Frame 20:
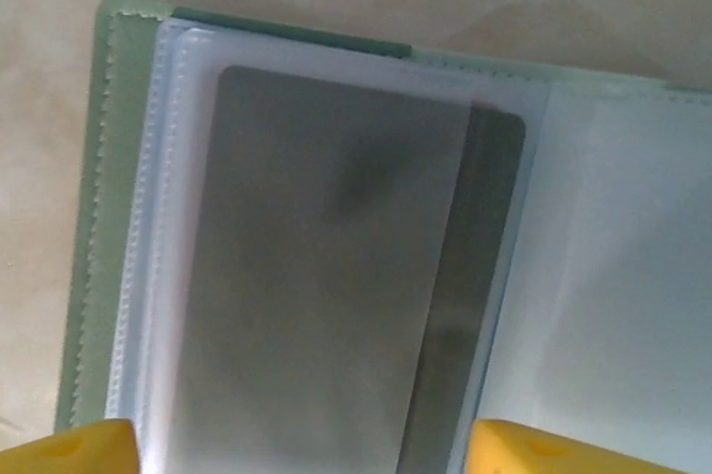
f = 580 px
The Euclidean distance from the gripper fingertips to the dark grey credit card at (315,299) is 26 millimetres.
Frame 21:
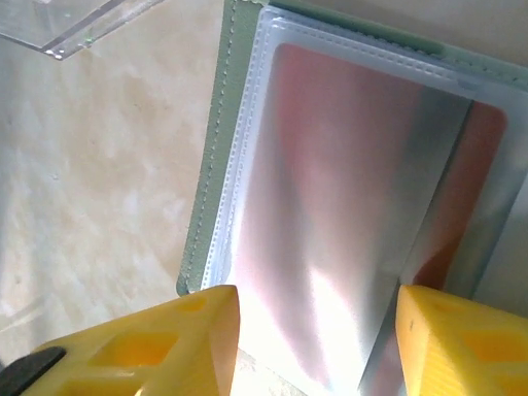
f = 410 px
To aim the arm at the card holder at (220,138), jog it 29 millimetres left and 24 millimetres up.
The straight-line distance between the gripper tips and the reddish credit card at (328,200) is 24 millimetres.
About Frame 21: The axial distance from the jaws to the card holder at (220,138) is 41 millimetres.
